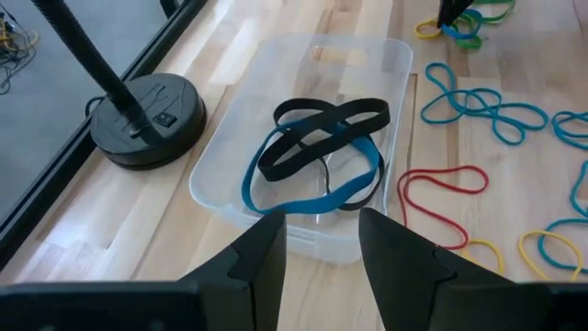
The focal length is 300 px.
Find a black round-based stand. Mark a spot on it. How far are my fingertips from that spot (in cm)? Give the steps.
Where the fingertips would meet: at (324, 220), depth: about 11.0 cm
Black round-based stand: at (143, 142), depth: about 30.9 cm
Ahead = object depth - fingertip depth = 30.9 - 11.0 = 19.9 cm
Right of the fingertips: about -16.9 cm
Down from the fingertips: about -4.6 cm
Distance = sqrt(ahead^2 + right^2 + down^2) = sqrt(19.9^2 + (-16.9)^2 + (-4.6)^2) = 26.5 cm
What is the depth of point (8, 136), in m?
1.736
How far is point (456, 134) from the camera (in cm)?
29.7
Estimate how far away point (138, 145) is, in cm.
30.8
